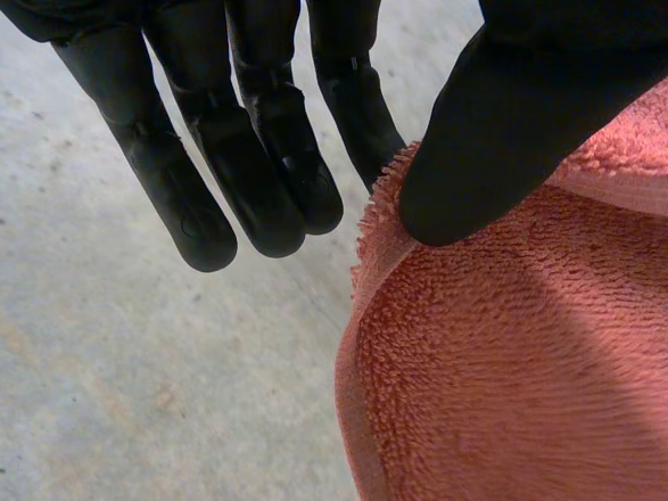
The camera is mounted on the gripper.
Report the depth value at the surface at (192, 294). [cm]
It's roughly 62.8 cm from the lens.
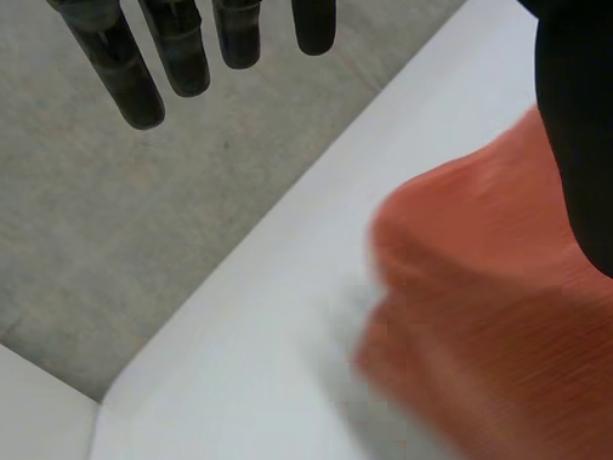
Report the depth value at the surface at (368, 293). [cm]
It's roughly 31.8 cm from the lens.
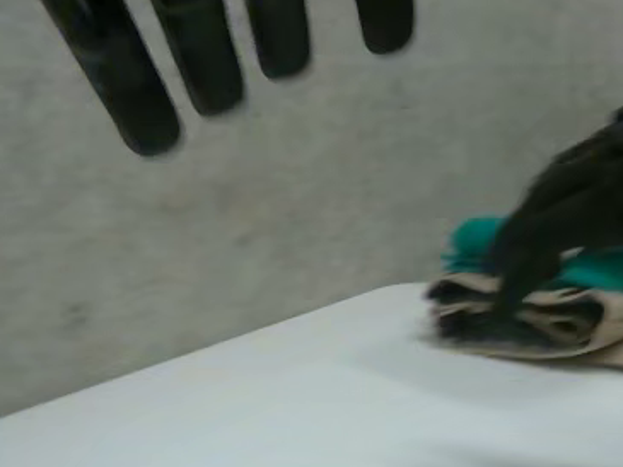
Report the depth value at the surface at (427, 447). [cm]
It's roughly 39.9 cm from the lens.
